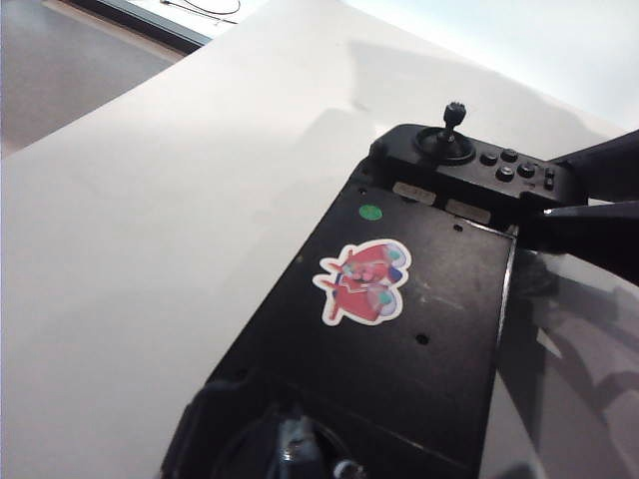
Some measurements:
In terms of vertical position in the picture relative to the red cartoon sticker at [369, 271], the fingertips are further down.
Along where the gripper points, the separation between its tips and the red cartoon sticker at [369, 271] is 79 millimetres.
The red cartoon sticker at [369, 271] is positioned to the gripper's right.
